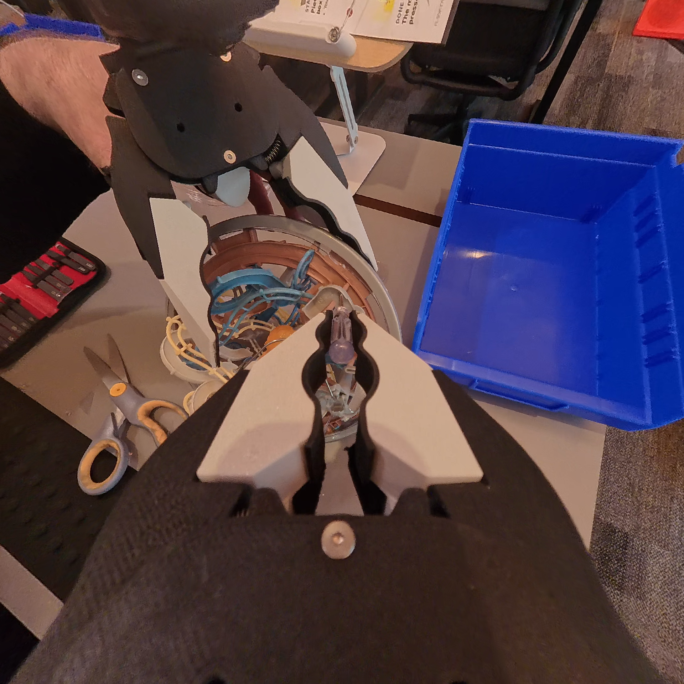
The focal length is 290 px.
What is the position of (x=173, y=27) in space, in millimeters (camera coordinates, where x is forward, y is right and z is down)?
(75, -44, -82)

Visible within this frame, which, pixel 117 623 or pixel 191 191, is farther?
pixel 191 191

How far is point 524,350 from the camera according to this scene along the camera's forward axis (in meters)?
0.322

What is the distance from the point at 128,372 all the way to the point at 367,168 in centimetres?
44.9

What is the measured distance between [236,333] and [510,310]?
1.011 feet

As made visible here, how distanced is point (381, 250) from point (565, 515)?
0.375 m

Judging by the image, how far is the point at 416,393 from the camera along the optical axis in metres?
0.085

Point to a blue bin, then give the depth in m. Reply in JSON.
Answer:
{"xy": [548, 281], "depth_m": 0.353}

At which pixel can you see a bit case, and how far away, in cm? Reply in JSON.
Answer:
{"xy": [41, 292], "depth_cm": 40.3}

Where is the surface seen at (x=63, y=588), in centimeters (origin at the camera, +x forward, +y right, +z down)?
(24.4, -23.7, 21.0)

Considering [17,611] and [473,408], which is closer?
[473,408]

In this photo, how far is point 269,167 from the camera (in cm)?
18.1

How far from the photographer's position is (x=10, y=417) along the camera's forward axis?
31.8 centimetres

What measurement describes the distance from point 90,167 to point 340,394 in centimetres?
24.9

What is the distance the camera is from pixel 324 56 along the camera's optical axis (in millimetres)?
313

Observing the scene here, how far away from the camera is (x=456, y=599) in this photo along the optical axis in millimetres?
43

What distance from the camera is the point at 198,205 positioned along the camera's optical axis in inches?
18.08

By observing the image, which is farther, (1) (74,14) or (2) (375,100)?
(1) (74,14)

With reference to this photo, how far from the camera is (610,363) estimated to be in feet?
0.956
